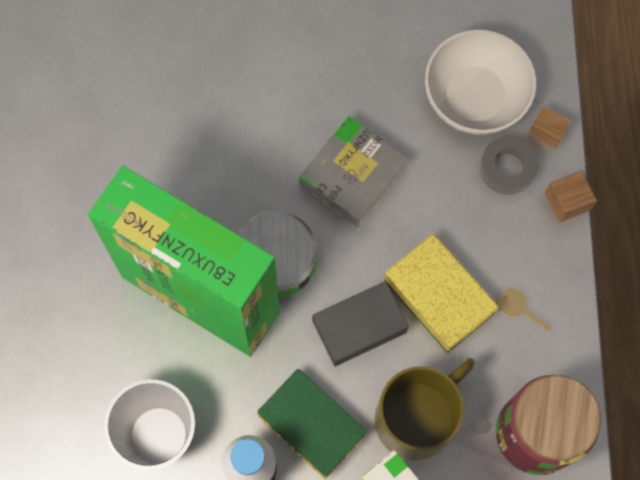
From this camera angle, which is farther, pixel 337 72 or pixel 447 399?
pixel 337 72

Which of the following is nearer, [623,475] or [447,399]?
[447,399]

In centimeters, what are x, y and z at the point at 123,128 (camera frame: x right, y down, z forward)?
(-20.8, -11.8, 132.9)

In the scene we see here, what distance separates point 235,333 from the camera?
118.3 centimetres

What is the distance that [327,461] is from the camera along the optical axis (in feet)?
3.95

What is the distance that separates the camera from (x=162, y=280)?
1.15 m

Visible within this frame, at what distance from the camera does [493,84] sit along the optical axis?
134.4 centimetres

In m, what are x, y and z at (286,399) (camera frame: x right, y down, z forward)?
(-0.033, 0.155, 1.221)

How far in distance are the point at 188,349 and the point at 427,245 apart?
0.26m

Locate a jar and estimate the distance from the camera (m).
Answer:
(548,424), 1.132 m

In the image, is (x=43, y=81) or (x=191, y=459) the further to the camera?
(x=43, y=81)

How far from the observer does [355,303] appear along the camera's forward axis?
49.09 inches

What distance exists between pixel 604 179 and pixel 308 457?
1.27m

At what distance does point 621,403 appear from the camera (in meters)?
2.19

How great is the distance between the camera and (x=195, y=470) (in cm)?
123.0

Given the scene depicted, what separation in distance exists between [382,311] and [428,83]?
9.88 inches

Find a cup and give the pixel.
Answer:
[149,424]

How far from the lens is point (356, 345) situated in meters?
1.24

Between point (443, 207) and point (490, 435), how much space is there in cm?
24.1
